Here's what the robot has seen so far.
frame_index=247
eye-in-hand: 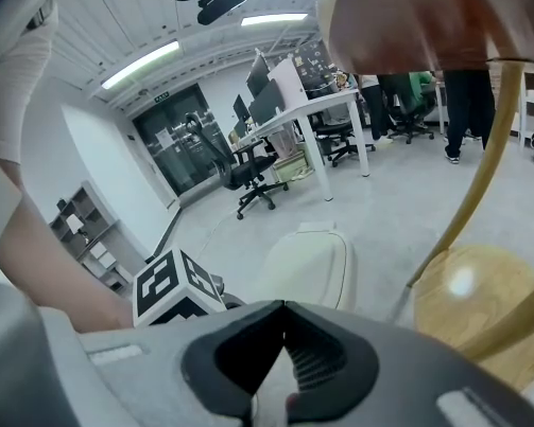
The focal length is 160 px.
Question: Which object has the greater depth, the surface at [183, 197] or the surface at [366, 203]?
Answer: The surface at [183, 197].

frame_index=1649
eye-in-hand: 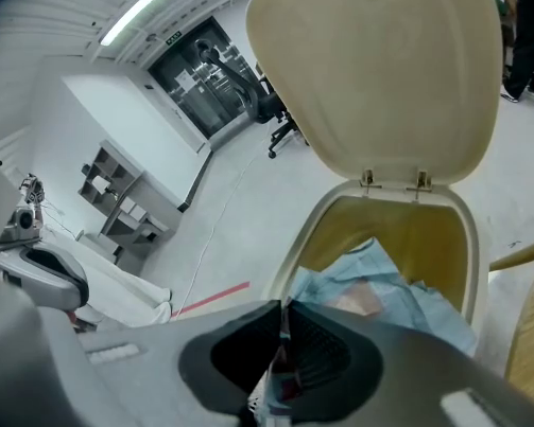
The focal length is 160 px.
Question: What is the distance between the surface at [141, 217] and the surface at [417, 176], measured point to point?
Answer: 2.14 m.

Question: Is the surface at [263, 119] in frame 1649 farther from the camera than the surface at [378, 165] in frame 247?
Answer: Nope.

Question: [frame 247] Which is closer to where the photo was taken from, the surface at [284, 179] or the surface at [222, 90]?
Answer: The surface at [284, 179].

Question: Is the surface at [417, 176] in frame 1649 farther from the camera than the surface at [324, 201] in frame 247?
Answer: Nope.

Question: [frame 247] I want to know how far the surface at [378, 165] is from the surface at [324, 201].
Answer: 0.81 m.

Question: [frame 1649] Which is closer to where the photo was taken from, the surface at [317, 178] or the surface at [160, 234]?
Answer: The surface at [317, 178].

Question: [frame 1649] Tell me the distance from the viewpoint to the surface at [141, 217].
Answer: 1.58 m.

